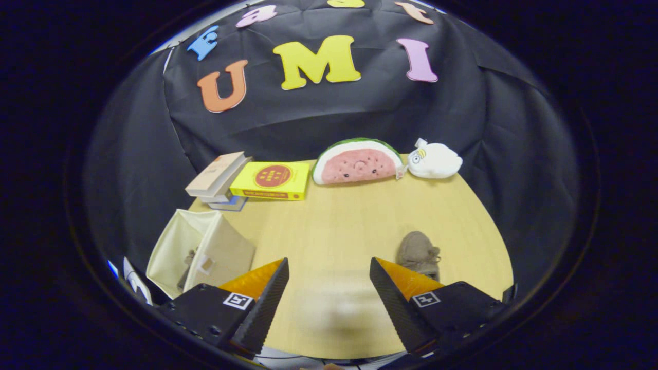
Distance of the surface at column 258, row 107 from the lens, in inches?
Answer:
Approximately 26.0 inches.
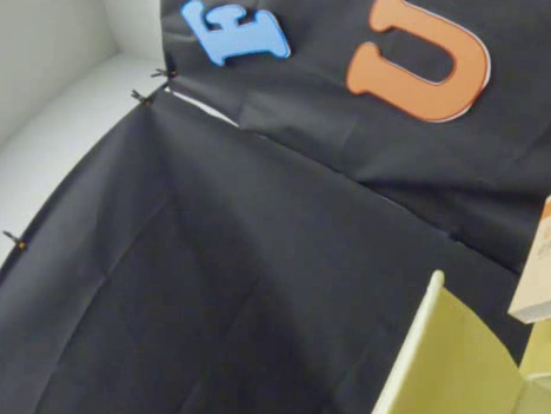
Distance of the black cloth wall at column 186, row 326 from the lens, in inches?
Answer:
Approximately 38.7 inches.
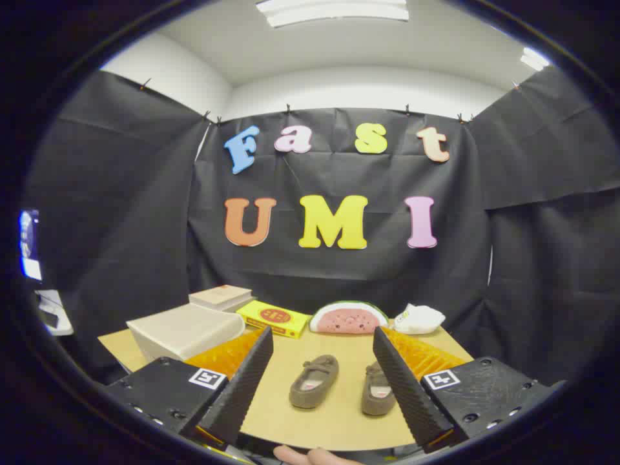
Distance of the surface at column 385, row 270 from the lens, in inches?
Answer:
Approximately 39.9 inches.
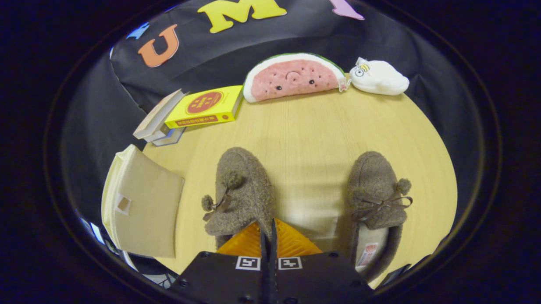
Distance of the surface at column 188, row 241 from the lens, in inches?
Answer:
Approximately 7.8 inches.
